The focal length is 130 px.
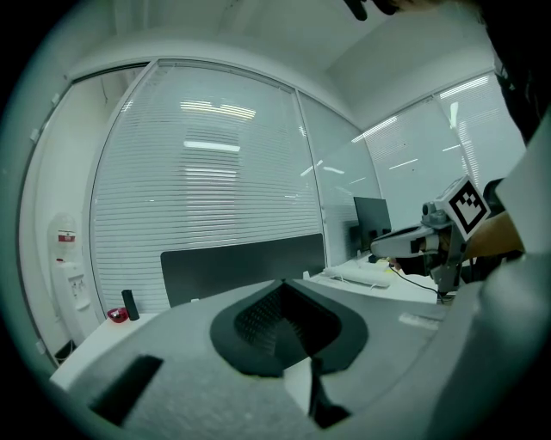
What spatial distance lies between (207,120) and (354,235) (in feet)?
4.142

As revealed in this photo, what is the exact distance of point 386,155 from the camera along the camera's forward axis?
1.311 m

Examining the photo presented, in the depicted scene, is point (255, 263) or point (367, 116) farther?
point (367, 116)

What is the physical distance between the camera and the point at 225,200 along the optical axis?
0.557 meters

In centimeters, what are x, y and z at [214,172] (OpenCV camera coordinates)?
(-29.6, -20.9, 54.8)

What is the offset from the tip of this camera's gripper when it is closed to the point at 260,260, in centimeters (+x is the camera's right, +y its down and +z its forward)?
(-9.1, 14.0, 45.1)

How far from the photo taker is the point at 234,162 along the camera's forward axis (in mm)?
600

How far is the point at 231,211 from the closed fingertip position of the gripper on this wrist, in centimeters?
51.2

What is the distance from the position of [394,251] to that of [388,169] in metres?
1.826

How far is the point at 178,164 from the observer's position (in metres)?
0.472

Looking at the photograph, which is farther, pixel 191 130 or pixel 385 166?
pixel 385 166

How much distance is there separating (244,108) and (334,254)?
1138 millimetres

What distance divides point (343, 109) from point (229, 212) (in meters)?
1.977

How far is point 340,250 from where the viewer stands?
0.891 m

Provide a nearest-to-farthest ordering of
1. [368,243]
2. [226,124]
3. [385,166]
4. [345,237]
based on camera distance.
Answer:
[226,124], [368,243], [345,237], [385,166]

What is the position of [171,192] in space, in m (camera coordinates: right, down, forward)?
(-0.449, -0.107, 0.450)

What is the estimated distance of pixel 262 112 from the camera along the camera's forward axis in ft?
2.380

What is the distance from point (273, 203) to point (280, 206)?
0.141 ft

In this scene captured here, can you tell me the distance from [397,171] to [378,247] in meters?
1.797

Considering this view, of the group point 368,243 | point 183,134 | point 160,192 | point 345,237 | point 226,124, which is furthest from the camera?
point 345,237

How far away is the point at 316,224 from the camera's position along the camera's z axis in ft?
2.617

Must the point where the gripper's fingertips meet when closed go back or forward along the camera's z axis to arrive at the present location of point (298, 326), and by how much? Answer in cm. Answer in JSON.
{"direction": "back", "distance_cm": 2.7}

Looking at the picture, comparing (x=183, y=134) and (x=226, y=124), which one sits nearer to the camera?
(x=183, y=134)

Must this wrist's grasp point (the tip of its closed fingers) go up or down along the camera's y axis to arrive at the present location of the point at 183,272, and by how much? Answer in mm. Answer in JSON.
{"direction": "down", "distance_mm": 157}

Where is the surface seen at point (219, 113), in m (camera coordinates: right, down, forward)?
(-0.340, -0.589, 0.585)

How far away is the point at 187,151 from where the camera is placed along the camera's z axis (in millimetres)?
494

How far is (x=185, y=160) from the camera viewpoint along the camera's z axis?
19.23 inches
